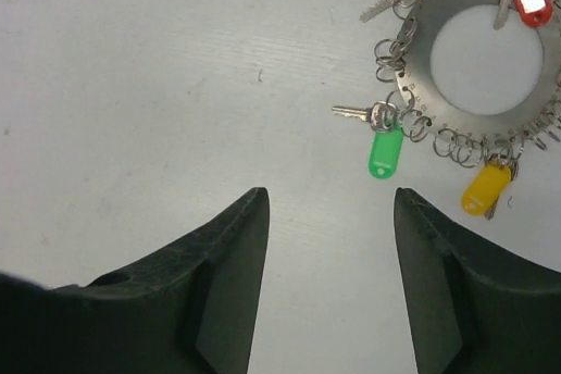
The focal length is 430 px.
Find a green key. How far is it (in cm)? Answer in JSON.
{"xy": [386, 149], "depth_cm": 35.1}
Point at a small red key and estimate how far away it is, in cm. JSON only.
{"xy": [533, 2], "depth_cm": 31.8}
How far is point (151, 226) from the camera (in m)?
0.390
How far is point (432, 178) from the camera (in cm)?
34.9
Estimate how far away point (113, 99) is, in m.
0.384
